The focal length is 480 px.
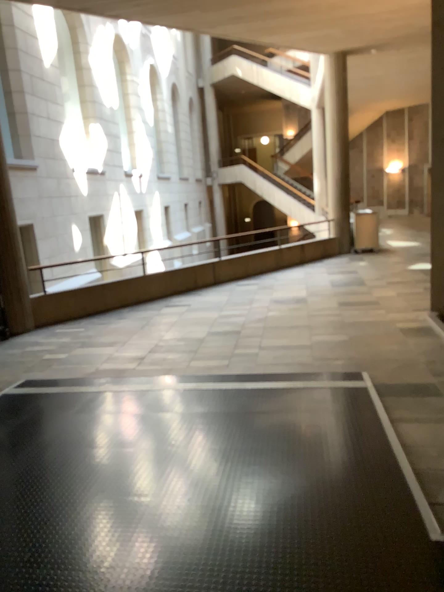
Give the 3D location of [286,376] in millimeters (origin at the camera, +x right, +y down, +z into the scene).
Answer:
(627, 834, 4605)

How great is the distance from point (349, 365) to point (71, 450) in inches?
109

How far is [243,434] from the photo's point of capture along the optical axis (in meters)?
3.44

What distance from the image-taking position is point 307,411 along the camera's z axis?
12.5 feet

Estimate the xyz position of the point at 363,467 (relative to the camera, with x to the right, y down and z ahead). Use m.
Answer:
(0.86, 1.08, 2.93)

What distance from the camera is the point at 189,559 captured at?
2221 millimetres

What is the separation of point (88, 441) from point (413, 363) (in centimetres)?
321

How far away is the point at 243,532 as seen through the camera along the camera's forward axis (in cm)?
239

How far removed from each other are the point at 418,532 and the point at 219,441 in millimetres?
1409

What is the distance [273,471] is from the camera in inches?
115

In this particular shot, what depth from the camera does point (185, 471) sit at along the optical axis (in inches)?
117

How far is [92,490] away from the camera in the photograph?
285 centimetres

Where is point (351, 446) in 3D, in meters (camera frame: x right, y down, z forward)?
(0.86, 1.04, 3.20)

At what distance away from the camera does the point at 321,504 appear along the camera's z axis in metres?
2.57

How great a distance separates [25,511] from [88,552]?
0.61 meters

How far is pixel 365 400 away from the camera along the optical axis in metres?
4.02
